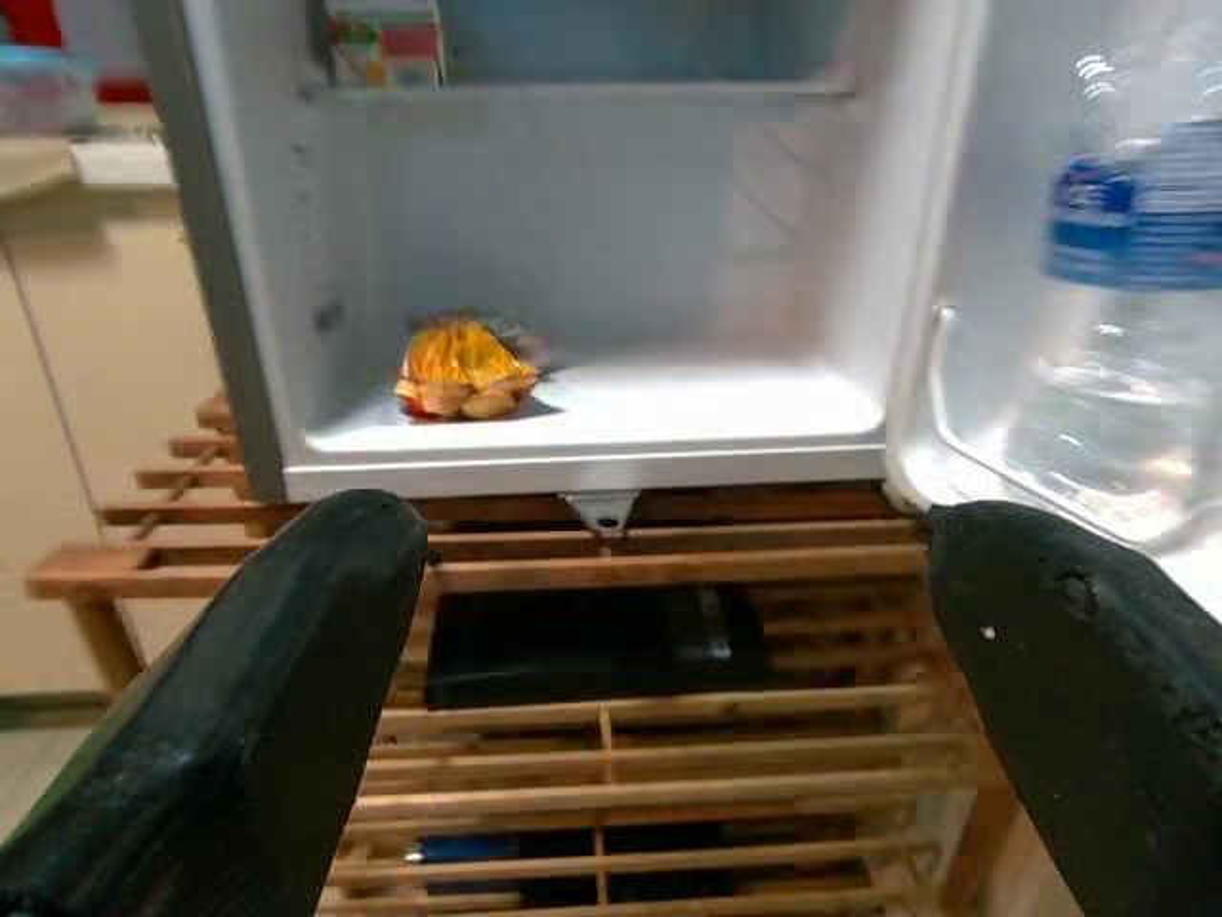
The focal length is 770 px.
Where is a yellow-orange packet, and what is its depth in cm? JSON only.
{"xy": [461, 369], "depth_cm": 45.8}
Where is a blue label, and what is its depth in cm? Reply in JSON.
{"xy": [1131, 226], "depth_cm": 25.3}
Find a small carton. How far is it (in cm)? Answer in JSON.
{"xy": [384, 39], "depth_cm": 45.8}
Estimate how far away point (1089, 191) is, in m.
0.269
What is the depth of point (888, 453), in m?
0.432
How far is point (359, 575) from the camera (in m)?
0.078
